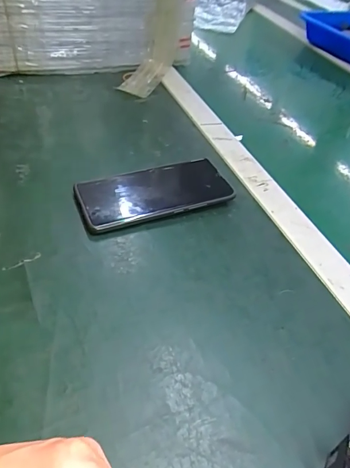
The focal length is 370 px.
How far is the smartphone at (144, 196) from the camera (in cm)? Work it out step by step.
Edges: (80, 211), (221, 176)
Physical size across the line of sight: about 15.9 cm
Apparent size = sqrt((221 - 80)^2 + (211 - 176)^2) = 145 px
Depth = focal length * physical size / apparent size = 370 * 15.9 / 145 = 40.6 cm
